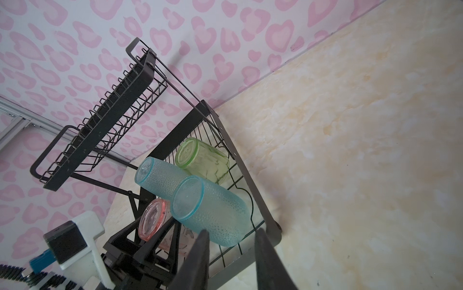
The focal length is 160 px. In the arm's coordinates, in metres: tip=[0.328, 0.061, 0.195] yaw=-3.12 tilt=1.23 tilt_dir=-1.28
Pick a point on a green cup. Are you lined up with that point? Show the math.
Green cup: pixel (202, 161)
Where the gripper would land if it went straight down: (316, 265)
Offset right in the picture ≈ -0.133 m
Offset up in the picture ≈ 0.150 m
Picture right, in the arm's axes = (cos(yaw), sin(yaw)) = (cos(-3.12), sin(-3.12)) = (-1.000, -0.022)
Picture up, in the arm's axes = (-sin(yaw), cos(yaw)) = (0.022, -1.000)
Move = offset right · picture right + offset up · picture up = -0.133 · (-1.000, -0.022) + 0.150 · (0.022, -1.000) = (0.136, -0.147) m
New position = tip + move = (0.328, 0.061) + (0.136, -0.147) = (0.464, -0.086) m
Distance to move = √(0.136² + (-0.147)²) = 0.200 m
Lined up (within 0.02 m)? 0.200 ≥ 0.02, so no
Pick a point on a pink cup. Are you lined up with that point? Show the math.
Pink cup: pixel (152, 220)
Where the gripper would land if it went straight down: (316, 265)
Offset right in the picture ≈ -0.212 m
Offset up in the picture ≈ 0.057 m
Picture right, in the arm's axes = (cos(yaw), sin(yaw)) = (cos(-3.12), sin(-3.12)) = (-1.000, -0.022)
Picture up, in the arm's axes = (-sin(yaw), cos(yaw)) = (0.022, -1.000)
Move = offset right · picture right + offset up · picture up = -0.212 · (-1.000, -0.022) + 0.057 · (0.022, -1.000) = (0.213, -0.052) m
New position = tip + move = (0.328, 0.061) + (0.213, -0.052) = (0.541, 0.009) m
Distance to move = √(0.213² + (-0.052)²) = 0.219 m
Lined up (within 0.02 m)? 0.219 ≥ 0.02, so no
